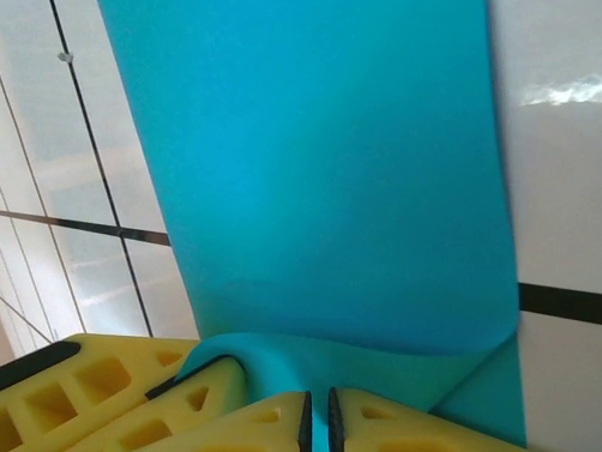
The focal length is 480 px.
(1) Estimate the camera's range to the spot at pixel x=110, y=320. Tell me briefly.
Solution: I'd estimate 0.211 m.
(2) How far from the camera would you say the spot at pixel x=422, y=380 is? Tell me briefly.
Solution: The spot at pixel x=422, y=380 sits about 0.078 m away.
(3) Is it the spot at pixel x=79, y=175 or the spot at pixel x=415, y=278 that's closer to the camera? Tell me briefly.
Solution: That would be the spot at pixel x=415, y=278.
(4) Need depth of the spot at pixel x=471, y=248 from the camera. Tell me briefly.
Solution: Close to 0.064 m.
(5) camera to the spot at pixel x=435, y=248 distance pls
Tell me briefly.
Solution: 0.069 m or so.
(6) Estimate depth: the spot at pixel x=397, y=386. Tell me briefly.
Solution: I'd estimate 0.082 m.
